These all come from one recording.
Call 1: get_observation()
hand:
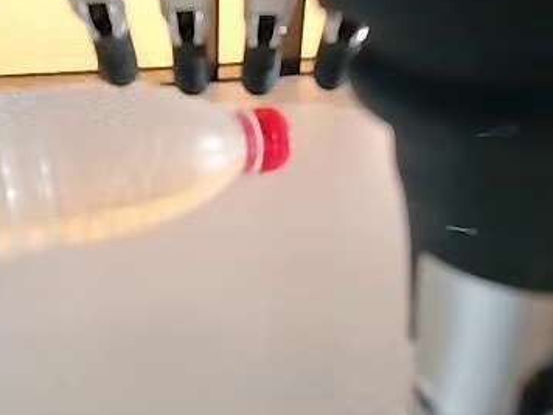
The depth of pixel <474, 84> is 0.064m.
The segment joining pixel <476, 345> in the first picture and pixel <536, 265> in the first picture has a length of 0.019m.
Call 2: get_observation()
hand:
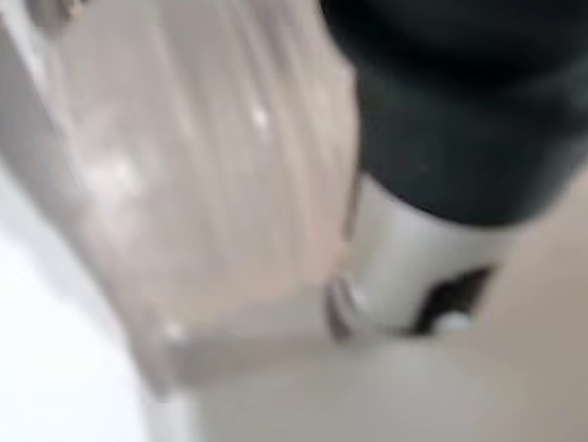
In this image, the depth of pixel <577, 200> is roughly 0.136m.
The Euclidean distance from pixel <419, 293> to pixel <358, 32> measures 0.045m.
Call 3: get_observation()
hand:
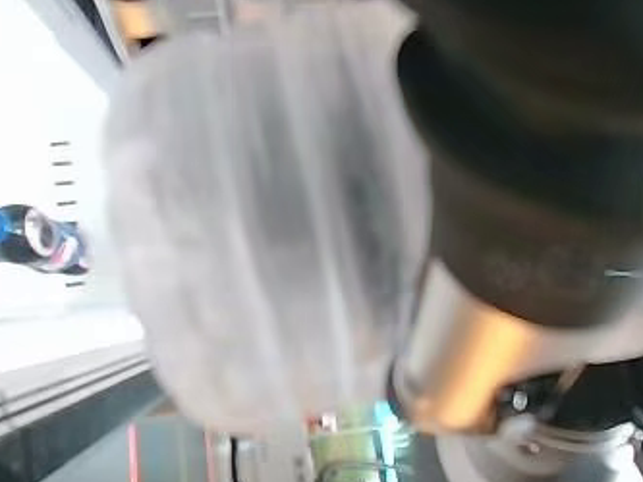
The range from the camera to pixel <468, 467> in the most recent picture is 0.187m.
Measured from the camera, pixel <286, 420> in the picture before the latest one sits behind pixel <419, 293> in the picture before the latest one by 0.020m.
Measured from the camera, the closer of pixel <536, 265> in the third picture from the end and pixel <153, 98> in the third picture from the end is pixel <536, 265> in the third picture from the end.
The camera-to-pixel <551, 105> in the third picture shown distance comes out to 0.070m.
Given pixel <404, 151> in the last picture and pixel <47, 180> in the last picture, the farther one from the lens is pixel <47, 180> in the last picture.
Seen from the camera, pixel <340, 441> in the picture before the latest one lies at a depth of 0.110m.
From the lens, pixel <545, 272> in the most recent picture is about 0.085m away.
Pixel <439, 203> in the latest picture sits 0.088m from the camera.
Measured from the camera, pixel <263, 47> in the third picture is 0.133m away.
